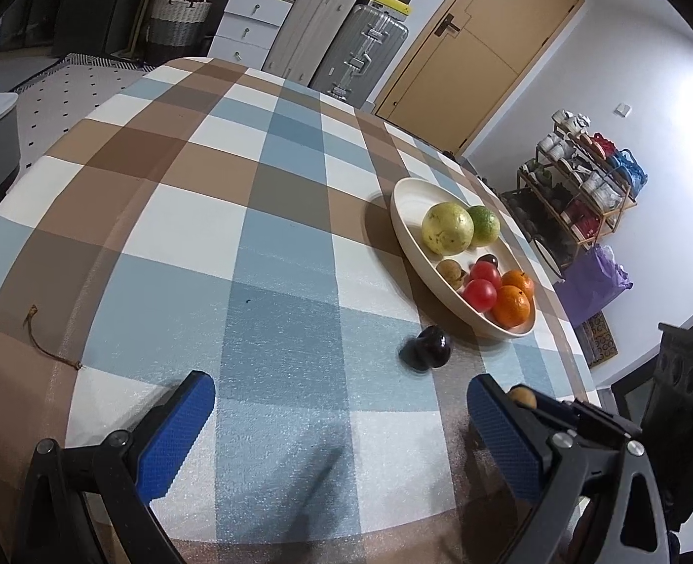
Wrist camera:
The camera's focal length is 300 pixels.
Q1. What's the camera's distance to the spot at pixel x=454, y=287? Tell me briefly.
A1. From where the picture was taken, the spot at pixel x=454, y=287 is about 0.23m away.

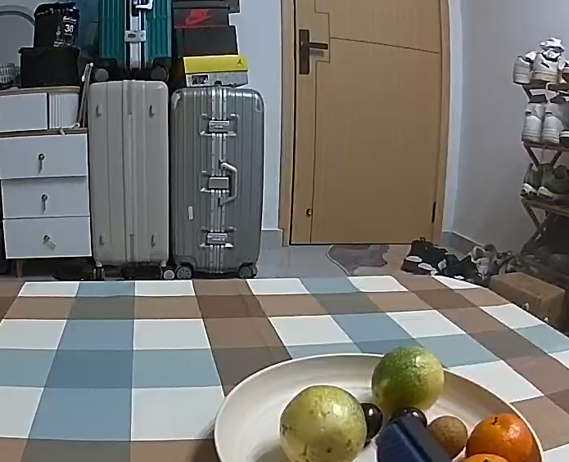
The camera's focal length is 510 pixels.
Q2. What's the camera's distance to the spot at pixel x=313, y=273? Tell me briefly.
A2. From where the picture was taken, the spot at pixel x=313, y=273 is about 2.18m away.

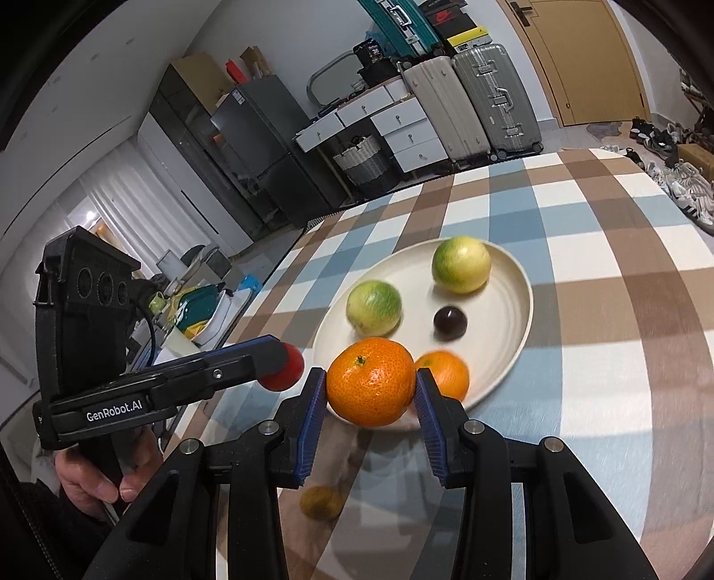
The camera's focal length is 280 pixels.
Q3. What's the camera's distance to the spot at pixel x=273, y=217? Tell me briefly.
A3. From where the picture was taken, the spot at pixel x=273, y=217 is about 2.76m away.

